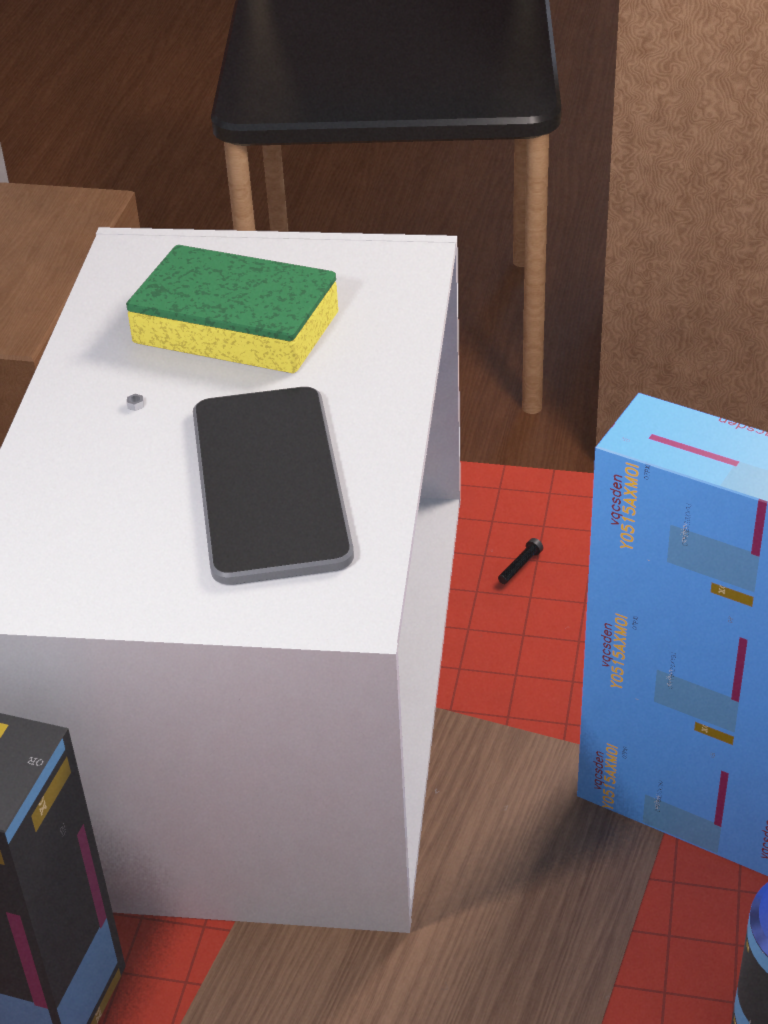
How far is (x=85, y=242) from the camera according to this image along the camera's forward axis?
6.995 ft

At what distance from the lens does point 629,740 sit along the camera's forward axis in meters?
1.006

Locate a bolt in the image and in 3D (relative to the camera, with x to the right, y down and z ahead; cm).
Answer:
[521, 560], at (9.9, 3.5, 122.1)

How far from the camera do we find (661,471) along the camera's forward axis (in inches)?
34.15

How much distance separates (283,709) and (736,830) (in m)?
0.303

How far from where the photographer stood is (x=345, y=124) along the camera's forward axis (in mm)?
2090

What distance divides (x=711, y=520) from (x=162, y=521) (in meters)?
0.295

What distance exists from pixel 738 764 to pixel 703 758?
22mm

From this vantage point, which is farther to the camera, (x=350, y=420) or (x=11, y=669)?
(x=350, y=420)

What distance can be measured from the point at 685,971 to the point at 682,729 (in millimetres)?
138

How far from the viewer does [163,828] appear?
95.4 cm

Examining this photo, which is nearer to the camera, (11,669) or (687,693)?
(11,669)

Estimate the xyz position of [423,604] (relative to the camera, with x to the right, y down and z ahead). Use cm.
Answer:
(2.8, 6.5, 119.2)

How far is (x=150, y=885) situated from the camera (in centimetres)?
99.1

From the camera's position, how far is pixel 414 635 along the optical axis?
46.01 inches

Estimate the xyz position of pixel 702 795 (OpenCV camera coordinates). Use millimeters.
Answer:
(189, 168, 1001)

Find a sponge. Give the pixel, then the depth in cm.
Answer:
(234, 308), 102.7 cm

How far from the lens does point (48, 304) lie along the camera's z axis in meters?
2.028

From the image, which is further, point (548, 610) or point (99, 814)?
point (548, 610)
